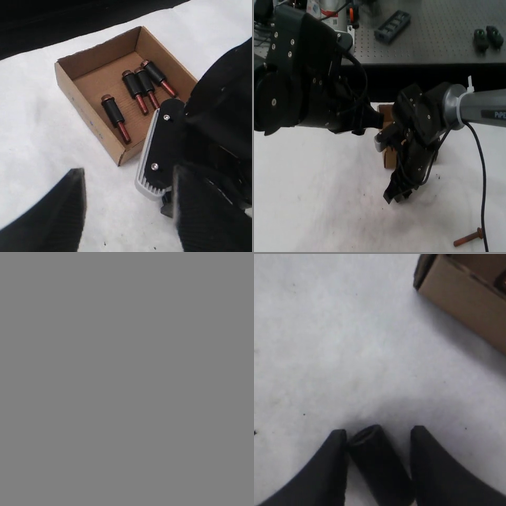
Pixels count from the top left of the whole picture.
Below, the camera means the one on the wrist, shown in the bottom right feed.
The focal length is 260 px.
viewer distance to pixel [266, 304]: 0.11 meters
pixel [461, 425] depth from viewpoint: 0.12 meters
distance between pixel [391, 399] and the black sleeve @ [375, 456]: 0.03 meters
the black sleeve @ [375, 456] depth value: 0.11 meters
pixel [463, 378] distance from viewpoint: 0.12 meters
pixel [282, 332] depth (from camera): 0.12 meters
depth at pixel [366, 476]: 0.11 meters
